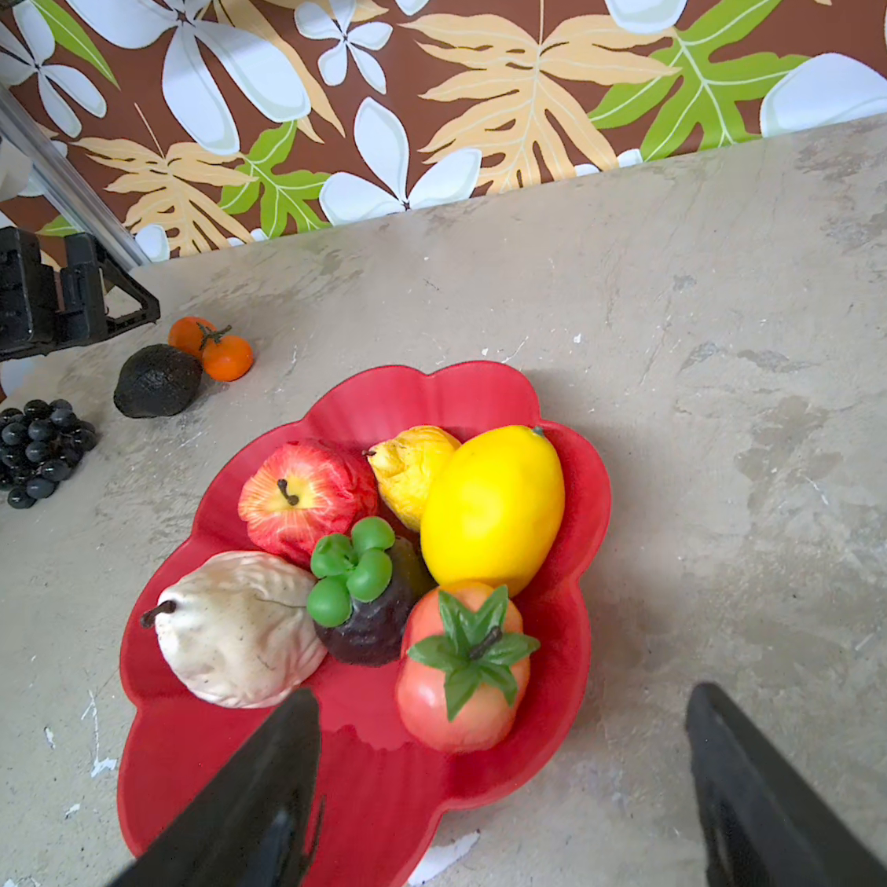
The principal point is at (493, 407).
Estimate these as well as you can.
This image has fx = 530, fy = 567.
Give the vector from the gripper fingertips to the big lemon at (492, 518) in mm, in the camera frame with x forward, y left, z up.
[136, 2, 9]

